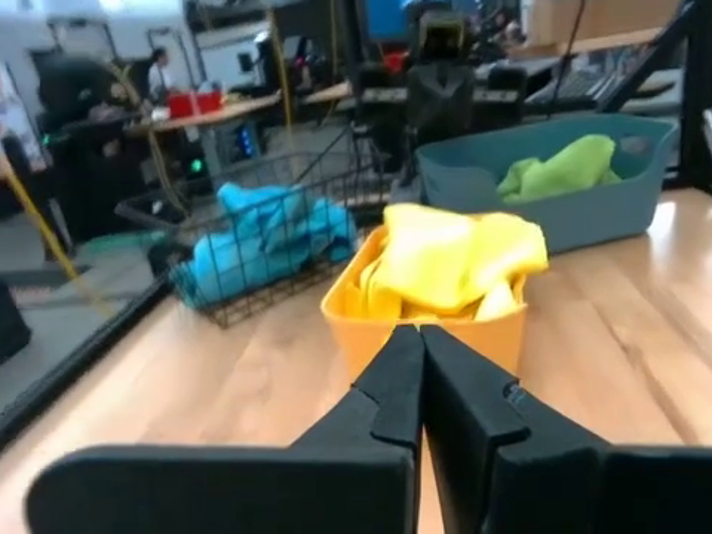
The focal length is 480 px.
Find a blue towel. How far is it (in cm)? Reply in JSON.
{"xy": [288, 232], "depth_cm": 54.4}
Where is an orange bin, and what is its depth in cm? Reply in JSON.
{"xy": [493, 335], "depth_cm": 31.6}
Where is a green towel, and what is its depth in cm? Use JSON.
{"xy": [577, 169], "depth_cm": 51.9}
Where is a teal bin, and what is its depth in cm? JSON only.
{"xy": [595, 215], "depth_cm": 52.8}
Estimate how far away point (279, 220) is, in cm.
53.8
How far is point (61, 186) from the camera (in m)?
4.17
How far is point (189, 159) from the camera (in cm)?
481.5
